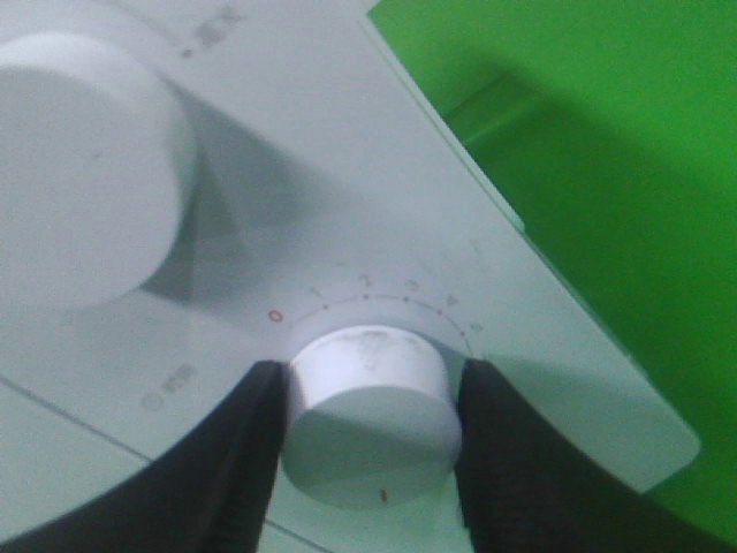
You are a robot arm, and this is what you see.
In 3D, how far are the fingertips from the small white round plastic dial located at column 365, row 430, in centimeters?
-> 1.4 centimeters
